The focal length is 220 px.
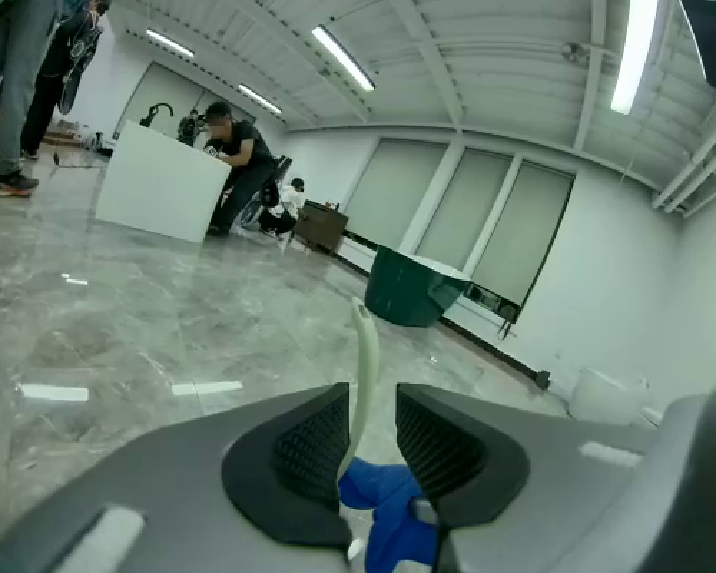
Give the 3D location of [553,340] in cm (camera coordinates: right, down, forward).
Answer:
(212.7, 60.6, 180.1)

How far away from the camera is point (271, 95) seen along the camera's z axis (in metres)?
3.883

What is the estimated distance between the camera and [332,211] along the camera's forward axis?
11.089 feet

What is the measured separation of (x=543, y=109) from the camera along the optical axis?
1.551 metres

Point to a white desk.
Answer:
[172, 192]

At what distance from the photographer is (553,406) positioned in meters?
1.256

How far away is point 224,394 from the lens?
0.452 metres

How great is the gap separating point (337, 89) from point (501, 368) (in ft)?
15.154

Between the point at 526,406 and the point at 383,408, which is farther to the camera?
the point at 526,406

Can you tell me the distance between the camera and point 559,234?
1.880m

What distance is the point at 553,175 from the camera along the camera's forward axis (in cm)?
198.6

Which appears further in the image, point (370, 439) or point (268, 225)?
point (268, 225)

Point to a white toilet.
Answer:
(610, 396)

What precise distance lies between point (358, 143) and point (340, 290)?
361.9cm

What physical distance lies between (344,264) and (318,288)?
1.928m

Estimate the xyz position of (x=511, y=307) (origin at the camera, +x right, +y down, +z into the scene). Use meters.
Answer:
(1.782, 0.250, 2.152)

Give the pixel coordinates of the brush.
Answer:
[361,366]

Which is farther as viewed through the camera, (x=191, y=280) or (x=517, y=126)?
(x=517, y=126)

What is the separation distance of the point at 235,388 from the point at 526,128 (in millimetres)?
3777

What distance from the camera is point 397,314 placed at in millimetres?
1630
